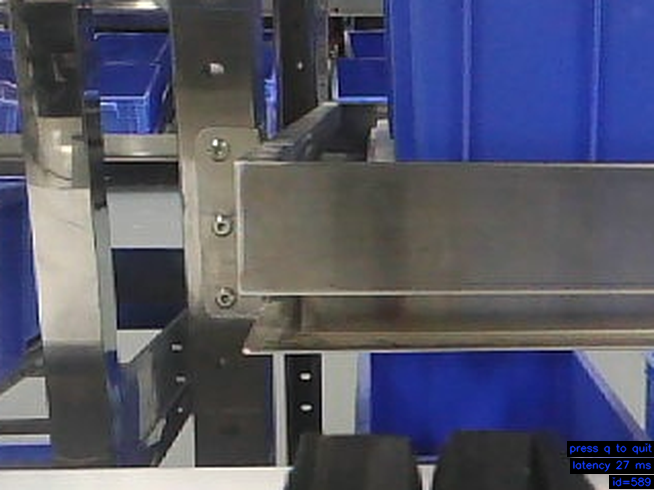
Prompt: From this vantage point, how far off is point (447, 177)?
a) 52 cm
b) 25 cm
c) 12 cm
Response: a

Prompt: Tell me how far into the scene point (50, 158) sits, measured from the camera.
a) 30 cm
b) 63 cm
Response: b

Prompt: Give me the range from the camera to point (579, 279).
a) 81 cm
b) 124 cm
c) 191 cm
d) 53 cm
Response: d

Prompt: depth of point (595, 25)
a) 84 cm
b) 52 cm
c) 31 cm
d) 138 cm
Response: b

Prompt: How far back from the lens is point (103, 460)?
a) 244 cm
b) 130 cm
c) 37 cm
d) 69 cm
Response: d

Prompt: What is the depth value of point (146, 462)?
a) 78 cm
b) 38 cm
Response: a

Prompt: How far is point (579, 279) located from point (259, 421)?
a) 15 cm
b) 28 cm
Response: b

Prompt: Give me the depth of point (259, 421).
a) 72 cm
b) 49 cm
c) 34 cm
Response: a

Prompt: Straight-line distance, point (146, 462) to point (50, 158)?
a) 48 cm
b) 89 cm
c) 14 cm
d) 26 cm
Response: d

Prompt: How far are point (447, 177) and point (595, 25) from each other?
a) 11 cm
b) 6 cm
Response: a

